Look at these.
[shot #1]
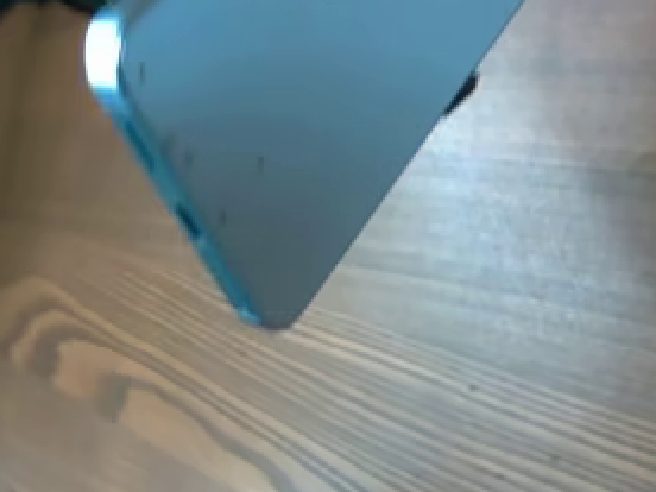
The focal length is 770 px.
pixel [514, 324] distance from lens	45 centimeters.
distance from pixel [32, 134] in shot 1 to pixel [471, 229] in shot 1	59 centimeters.
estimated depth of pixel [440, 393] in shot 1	47 centimeters.
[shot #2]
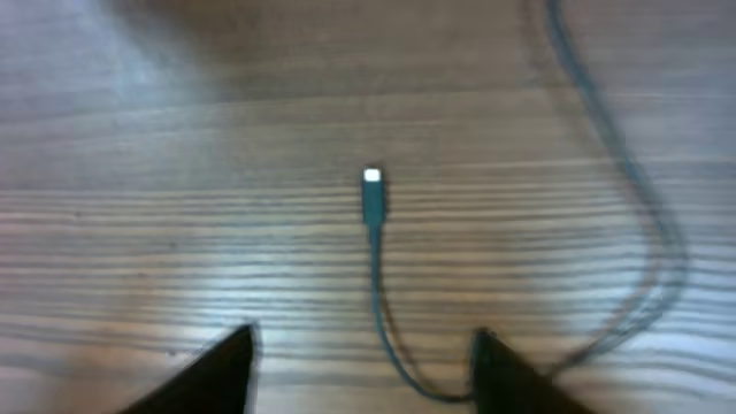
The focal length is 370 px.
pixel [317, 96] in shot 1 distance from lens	15 centimeters.
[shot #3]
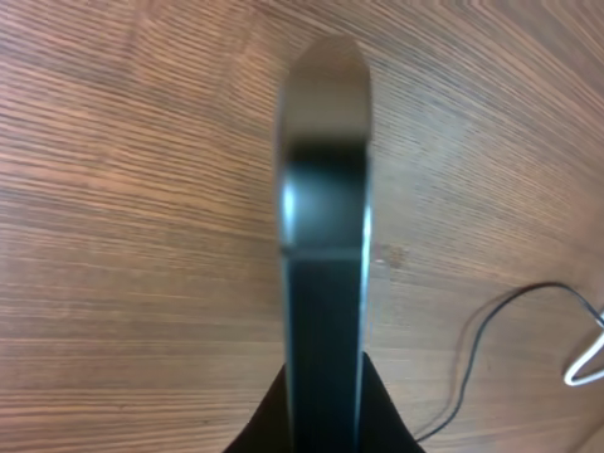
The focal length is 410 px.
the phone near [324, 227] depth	5 centimeters.
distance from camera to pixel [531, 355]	44 centimeters.
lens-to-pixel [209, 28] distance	16 centimeters.
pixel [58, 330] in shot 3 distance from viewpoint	21 centimeters.
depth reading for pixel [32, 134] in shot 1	88 centimeters.
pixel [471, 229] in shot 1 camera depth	48 centimeters.
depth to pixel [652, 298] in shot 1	40 centimeters.
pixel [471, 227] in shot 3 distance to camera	28 centimeters.
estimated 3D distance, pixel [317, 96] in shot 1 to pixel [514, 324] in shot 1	33 centimeters.
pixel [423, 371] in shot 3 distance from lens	37 centimeters.
